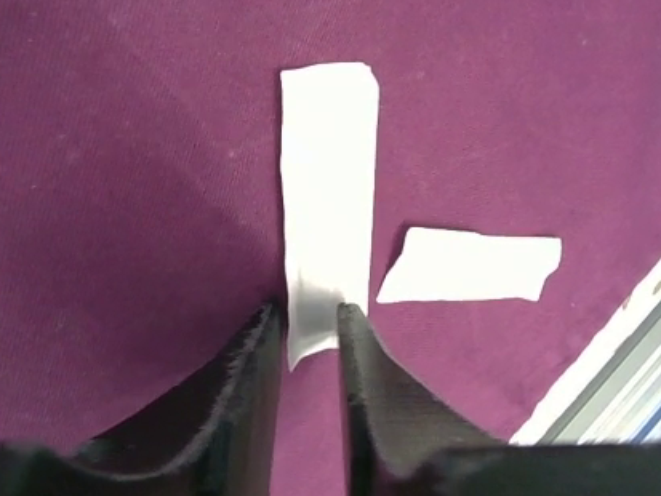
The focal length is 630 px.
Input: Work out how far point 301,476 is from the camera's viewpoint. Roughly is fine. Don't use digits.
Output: Nineteen centimetres
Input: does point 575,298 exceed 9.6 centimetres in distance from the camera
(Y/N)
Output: Y
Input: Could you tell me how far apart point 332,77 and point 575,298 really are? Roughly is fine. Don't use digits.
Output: Fifteen centimetres
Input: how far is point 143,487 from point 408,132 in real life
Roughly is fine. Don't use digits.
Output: Eleven centimetres
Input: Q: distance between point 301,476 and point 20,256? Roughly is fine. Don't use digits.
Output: Eleven centimetres
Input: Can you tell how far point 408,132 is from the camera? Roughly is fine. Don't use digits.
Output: Fourteen centimetres
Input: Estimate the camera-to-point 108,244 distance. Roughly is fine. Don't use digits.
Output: Twelve centimetres
